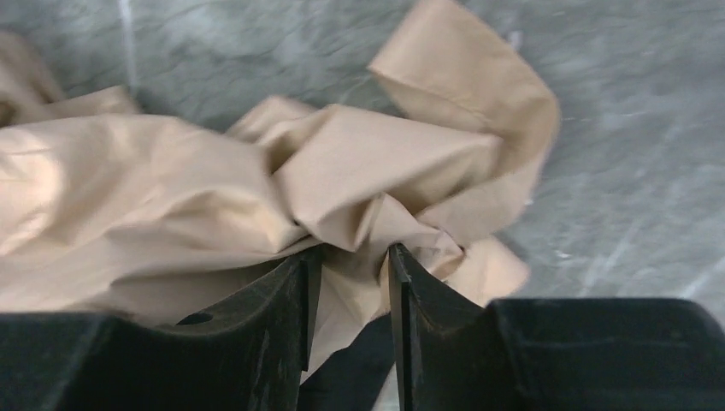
The camera depth at the spot at x=280, y=318 is 82 mm.
The spot at x=376, y=117 appears at a camera distance of 153 mm.
The spot at x=573, y=246 appears at a camera distance of 176 mm.
Straight-line distance, the spot at x=330, y=312 to the spot at x=376, y=117: 82 mm.
The spot at x=6, y=206 is at a depth of 156 mm.
Measured point to point, the spot at x=416, y=116 and the spot at x=573, y=246 are 98 mm apart.
